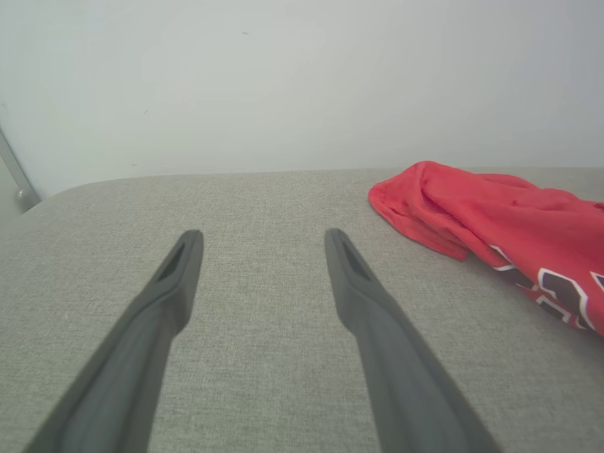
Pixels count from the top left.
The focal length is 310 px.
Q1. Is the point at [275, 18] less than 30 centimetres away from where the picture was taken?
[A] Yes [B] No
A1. [B]

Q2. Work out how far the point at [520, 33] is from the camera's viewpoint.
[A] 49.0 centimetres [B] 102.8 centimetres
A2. [A]

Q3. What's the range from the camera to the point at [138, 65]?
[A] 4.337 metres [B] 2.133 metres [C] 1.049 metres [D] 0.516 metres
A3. [D]

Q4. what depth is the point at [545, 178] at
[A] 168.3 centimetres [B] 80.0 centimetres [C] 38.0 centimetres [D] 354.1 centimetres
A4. [C]

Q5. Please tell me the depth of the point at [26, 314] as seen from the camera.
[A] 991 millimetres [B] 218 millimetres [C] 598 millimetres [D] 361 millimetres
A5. [B]

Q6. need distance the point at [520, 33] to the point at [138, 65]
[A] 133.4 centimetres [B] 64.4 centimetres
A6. [B]

